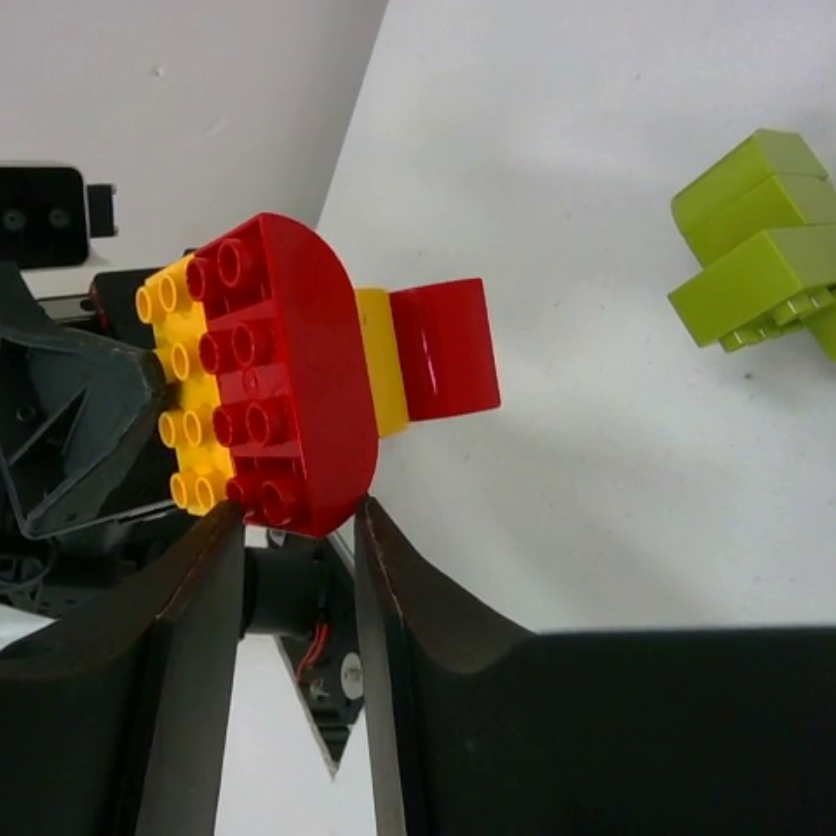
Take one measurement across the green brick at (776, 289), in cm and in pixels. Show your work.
Actual size ≈ 2.6 cm
Edge pixels: (746, 240), (796, 320)
Size in pixels = √((796 - 746)² + (320 - 240)²) = 94 px
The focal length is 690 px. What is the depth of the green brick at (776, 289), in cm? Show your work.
Depth = focal length · actual size / size in pixels = 690 · 2.6 / 94 = 19.1 cm
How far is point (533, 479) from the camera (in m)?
0.345
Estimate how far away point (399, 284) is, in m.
0.495
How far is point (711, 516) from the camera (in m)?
0.257
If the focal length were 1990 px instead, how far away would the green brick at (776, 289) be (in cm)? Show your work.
Depth = focal length · actual size / size in pixels = 1990 · 2.6 / 94 = 55.0 cm
